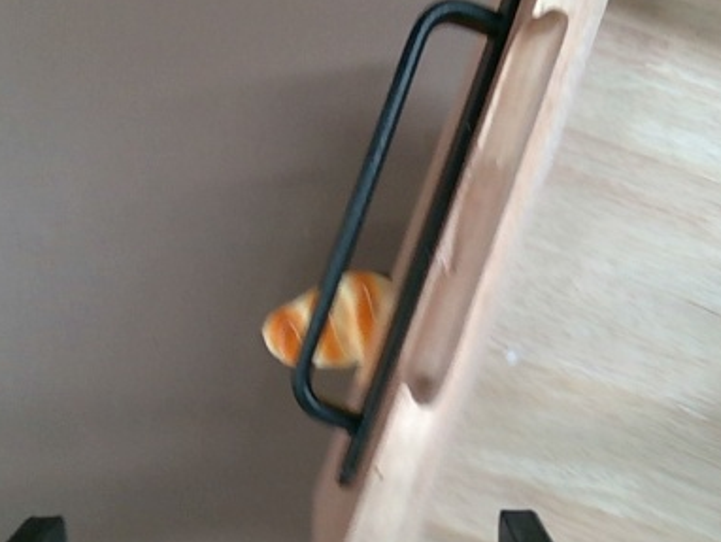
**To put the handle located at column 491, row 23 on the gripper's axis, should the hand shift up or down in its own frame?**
In the gripper's own frame, the vertical direction toward the handle located at column 491, row 23 is up.

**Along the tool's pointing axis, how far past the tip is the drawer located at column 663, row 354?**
About 0.168 m, forward only.

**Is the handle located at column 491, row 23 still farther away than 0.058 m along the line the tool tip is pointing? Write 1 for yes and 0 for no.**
1

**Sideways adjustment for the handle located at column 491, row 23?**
For the handle located at column 491, row 23: 0.071 m to the right.

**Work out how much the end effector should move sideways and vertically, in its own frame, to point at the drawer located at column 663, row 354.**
The alignment correction needed for the drawer located at column 663, row 354 in the gripper's own frame is 0.165 m to the right and 0.021 m down.

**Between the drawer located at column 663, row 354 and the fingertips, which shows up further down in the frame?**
The fingertips are further down in the frame.

